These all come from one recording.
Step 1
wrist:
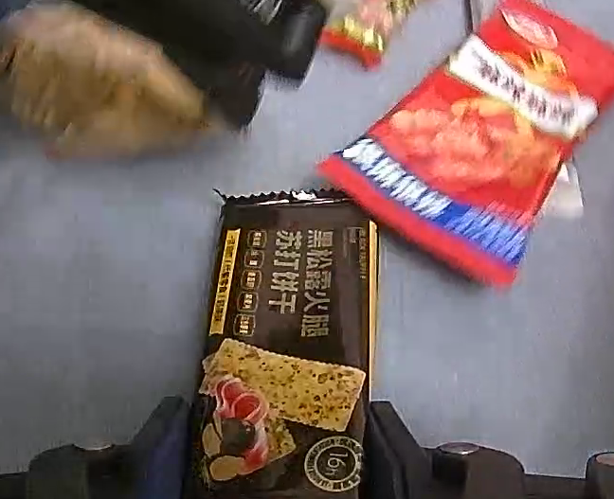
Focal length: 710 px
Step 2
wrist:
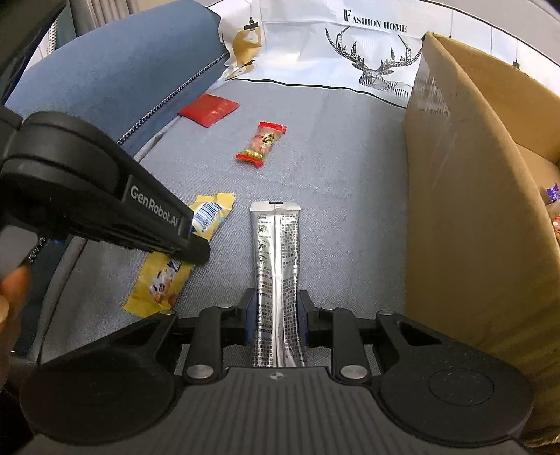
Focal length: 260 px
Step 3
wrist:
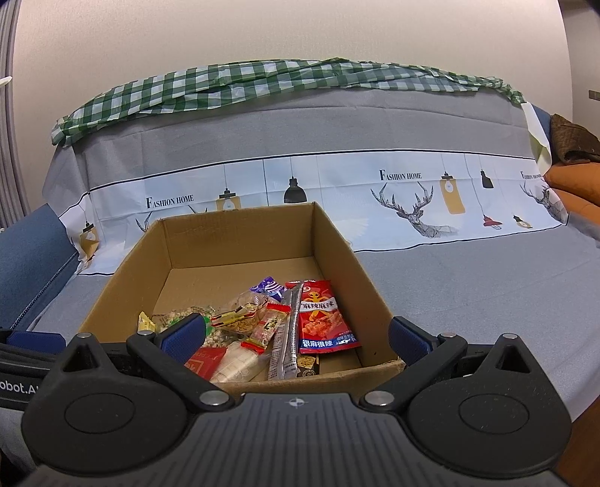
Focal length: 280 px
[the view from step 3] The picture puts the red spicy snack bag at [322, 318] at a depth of 32.6 cm.
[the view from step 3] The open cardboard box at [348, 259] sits 31.7 cm from the camera.
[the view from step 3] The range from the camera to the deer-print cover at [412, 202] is 71.9 cm.
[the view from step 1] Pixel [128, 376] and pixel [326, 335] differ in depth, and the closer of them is pixel [326, 335].
